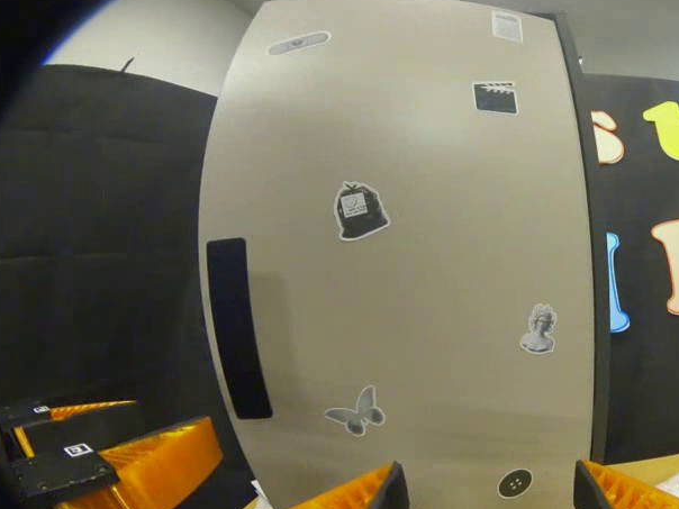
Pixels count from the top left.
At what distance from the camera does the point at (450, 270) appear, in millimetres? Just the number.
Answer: 249
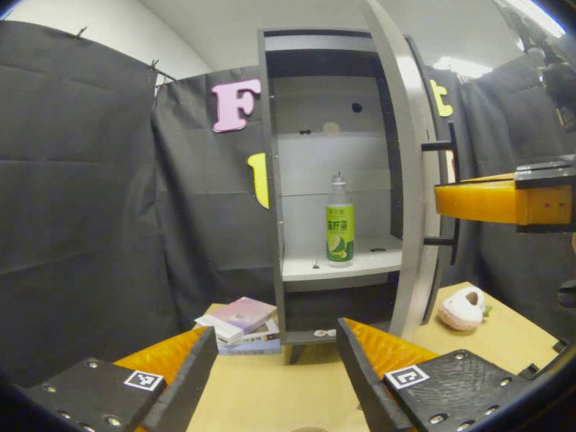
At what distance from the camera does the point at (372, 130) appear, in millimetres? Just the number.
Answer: 749
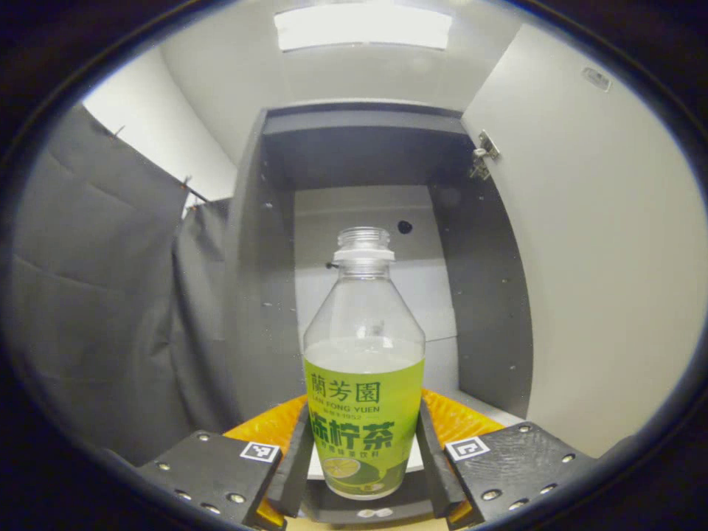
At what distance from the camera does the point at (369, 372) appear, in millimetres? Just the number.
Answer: 86
